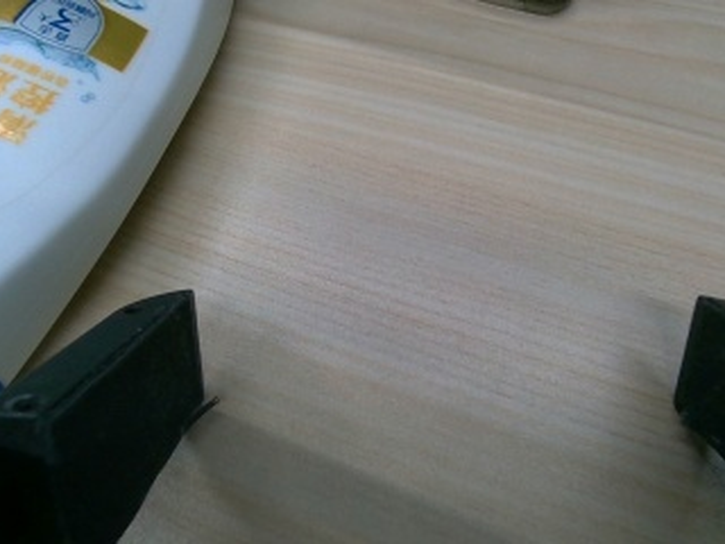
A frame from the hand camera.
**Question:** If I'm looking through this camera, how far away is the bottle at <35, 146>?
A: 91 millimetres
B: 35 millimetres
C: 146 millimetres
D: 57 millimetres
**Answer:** A: 91 millimetres

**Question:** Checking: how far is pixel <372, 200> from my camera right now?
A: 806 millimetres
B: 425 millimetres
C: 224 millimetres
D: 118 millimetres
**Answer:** D: 118 millimetres

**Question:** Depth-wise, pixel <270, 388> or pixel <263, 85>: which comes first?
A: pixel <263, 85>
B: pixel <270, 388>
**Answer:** B: pixel <270, 388>

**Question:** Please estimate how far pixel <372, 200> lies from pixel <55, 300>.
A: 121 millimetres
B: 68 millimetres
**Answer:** B: 68 millimetres

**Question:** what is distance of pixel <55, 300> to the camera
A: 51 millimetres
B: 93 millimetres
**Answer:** B: 93 millimetres

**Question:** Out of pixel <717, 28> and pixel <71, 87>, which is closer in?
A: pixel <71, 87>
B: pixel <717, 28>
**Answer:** A: pixel <71, 87>

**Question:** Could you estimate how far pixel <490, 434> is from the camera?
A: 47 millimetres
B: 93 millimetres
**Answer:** B: 93 millimetres

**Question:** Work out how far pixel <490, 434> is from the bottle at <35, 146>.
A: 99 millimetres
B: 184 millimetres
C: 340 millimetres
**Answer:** A: 99 millimetres

